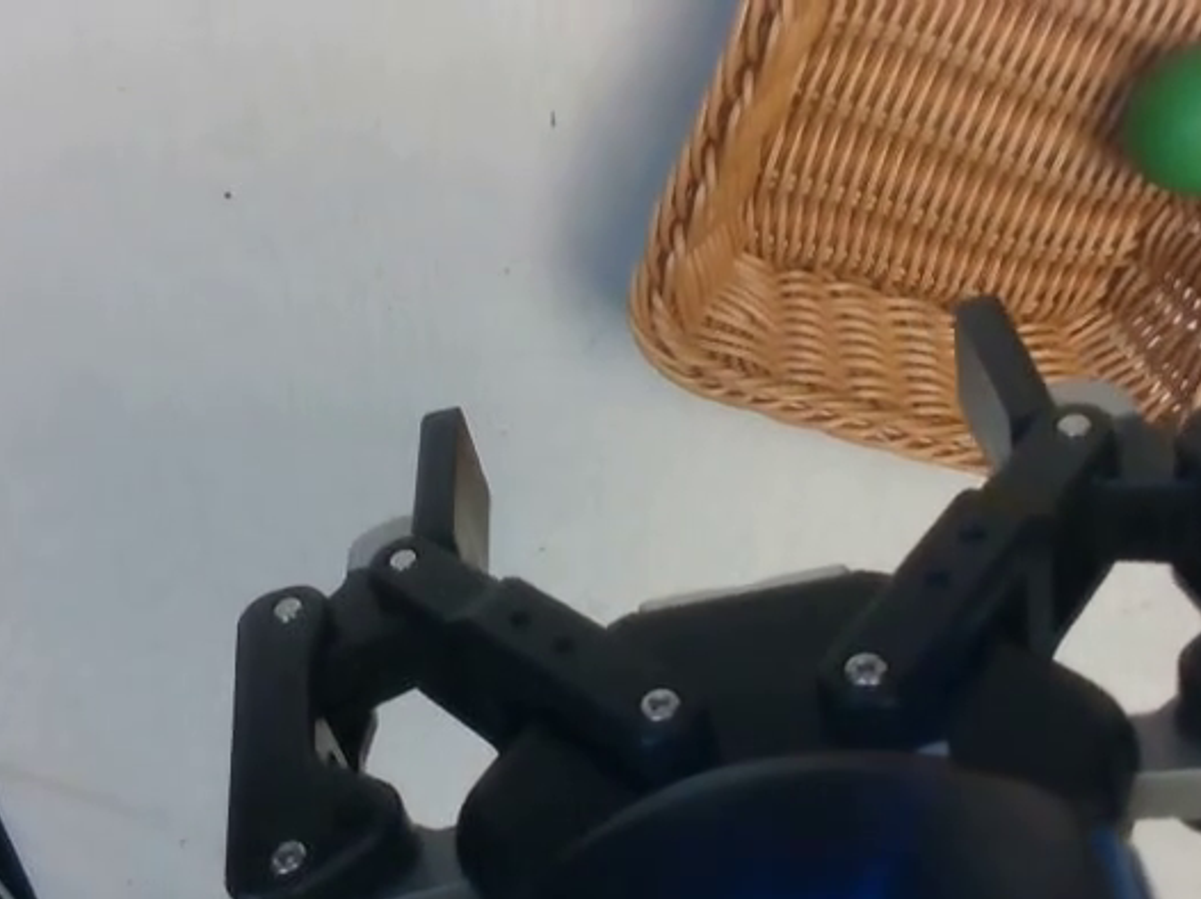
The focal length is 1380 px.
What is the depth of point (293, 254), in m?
0.49
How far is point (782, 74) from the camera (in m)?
0.41
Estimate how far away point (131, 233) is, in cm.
48.7
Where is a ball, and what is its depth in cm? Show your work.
Pixel: (1197, 117)
Opposite edges: (1187, 44), (1187, 199)
Size in the image = 199 - 44 = 155 px
Actual size ~ 4.4 cm
Distance from the camera = focal length * actual size / size in the image = 1380 * 4.4 / 155 = 39.2 cm
